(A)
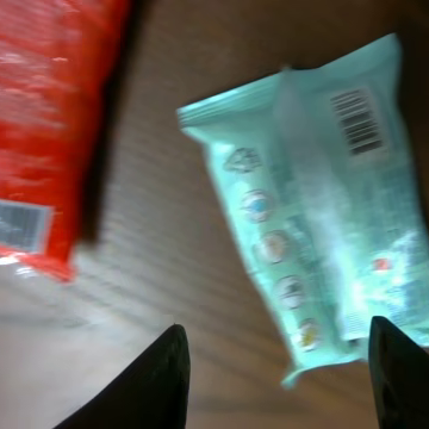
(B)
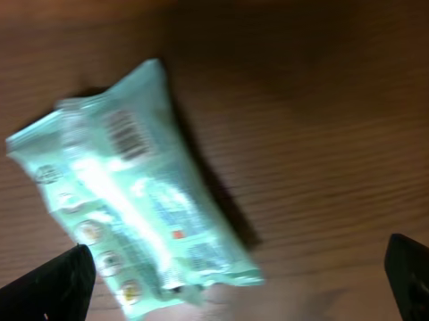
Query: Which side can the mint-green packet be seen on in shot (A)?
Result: right
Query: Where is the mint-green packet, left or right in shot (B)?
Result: left
